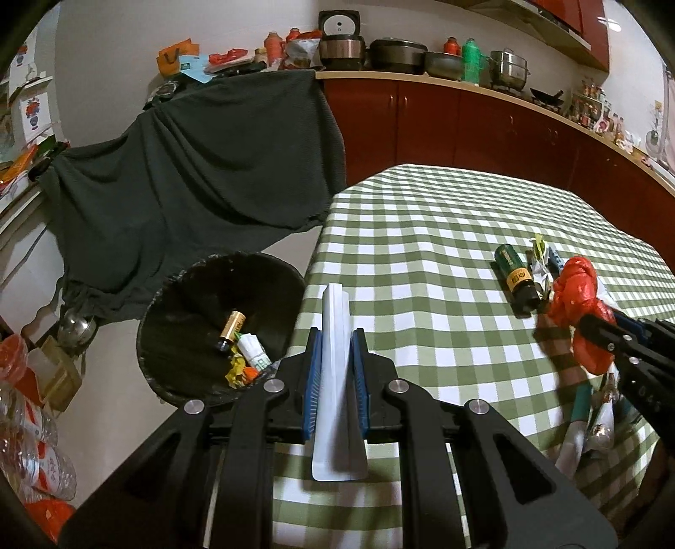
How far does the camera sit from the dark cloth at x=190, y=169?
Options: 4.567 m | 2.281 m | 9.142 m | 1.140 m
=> 1.140 m
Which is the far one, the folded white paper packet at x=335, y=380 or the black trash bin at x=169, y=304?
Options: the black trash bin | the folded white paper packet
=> the black trash bin
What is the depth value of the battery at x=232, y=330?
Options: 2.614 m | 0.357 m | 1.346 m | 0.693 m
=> 0.357 m
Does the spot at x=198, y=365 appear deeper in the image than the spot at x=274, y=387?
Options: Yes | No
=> Yes
